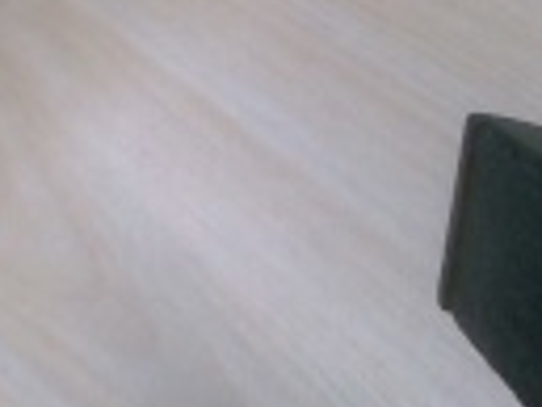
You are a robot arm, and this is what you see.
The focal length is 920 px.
3D distance between the spot at 10,300 and the spot at 430,308 = 7.7 cm
range the spot at 439,140 to the spot at 502,371 = 9.5 cm
the spot at 439,140 distance from viewpoint = 19.3 cm
camera depth of the spot at 397,300 = 17.5 cm
the spot at 132,6–the spot at 397,300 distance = 9.1 cm
the spot at 502,371 range from camera = 10.3 cm
